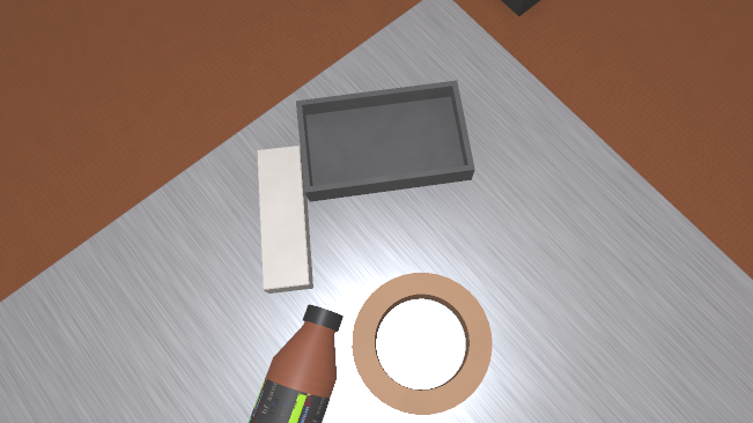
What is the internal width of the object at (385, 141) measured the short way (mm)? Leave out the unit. 82
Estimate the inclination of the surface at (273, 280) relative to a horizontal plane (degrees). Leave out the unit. 0
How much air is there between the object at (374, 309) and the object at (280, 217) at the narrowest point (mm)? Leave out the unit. 49
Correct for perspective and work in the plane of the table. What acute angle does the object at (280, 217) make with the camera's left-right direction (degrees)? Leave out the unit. 84
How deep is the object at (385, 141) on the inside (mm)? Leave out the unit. 17
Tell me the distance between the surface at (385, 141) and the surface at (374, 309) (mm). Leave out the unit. 162
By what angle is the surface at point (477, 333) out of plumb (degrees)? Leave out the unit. 90
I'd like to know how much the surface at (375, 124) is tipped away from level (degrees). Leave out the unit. 0
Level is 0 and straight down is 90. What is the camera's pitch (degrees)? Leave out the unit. 69
